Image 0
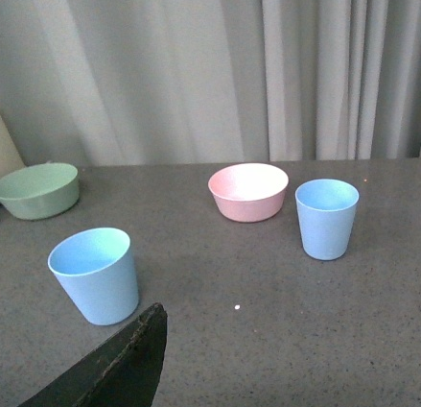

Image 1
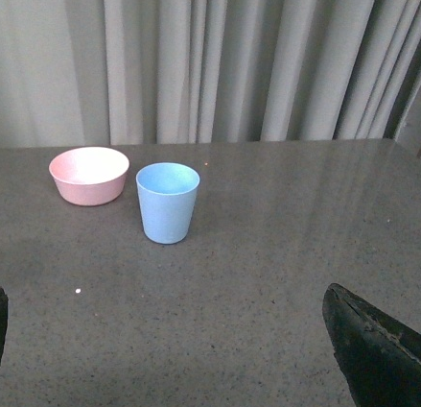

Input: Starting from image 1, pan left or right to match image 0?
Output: left
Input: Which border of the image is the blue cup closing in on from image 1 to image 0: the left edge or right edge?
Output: right edge
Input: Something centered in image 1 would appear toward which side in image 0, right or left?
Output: right
